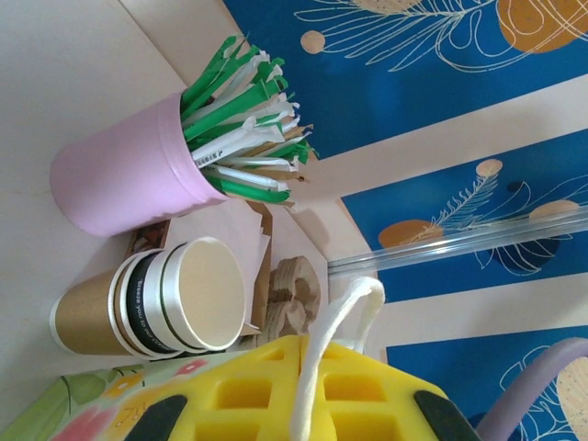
what depth is the pink cup at
Measure in inches. 12.1 inches
Check whether the width of the pink cup is under 1.5 inches. Answer yes or no. no
